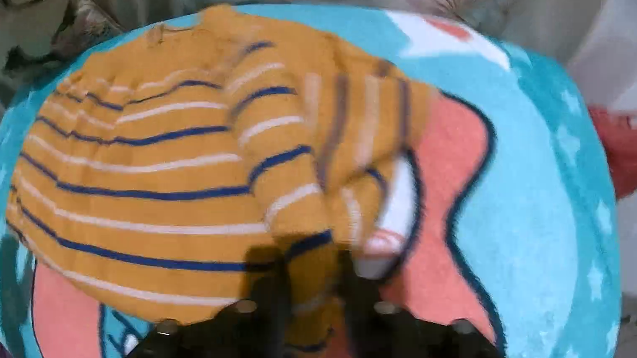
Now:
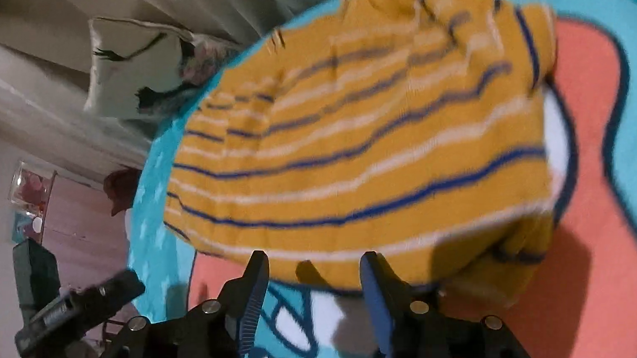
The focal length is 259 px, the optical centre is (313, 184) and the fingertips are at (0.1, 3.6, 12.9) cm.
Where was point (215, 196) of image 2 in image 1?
[53, 206]
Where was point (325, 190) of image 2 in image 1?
[159, 228]
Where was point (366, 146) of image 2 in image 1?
[206, 189]
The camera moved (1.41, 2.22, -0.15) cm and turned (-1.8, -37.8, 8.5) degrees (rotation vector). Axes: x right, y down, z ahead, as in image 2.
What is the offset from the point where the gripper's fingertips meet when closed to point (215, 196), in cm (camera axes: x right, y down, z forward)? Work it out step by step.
In image 1: (53, 206)
Lens distortion: too large to triangulate
Depth by eye ~ 27.3 cm
Right of the camera ~ -10.9 cm
Down from the camera ~ 1.3 cm
From the fingertips = (right, down, depth) - fingertips = (-10.9, 1.3, 27.3) - (0.1, 3.6, 12.9) = (-11.0, -2.3, 14.4) cm
Between the fingers? no
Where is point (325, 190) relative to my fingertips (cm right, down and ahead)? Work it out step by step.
In image 1: (159, 228)
Lens distortion: too large to triangulate
Depth by eye ~ 18.9 cm
Right of the camera = (x - centre x) * depth / focal length = (325 - 313) * 18.9 / 259 = 0.9 cm
Down from the camera = (y - centre y) * depth / focal length = (190 - 184) * 18.9 / 259 = 0.4 cm
From the fingertips = (right, down, depth) - fingertips = (0.9, 0.4, 18.9) - (0.1, 3.6, 12.9) = (0.8, -3.2, 6.0) cm
Between the fingers? no
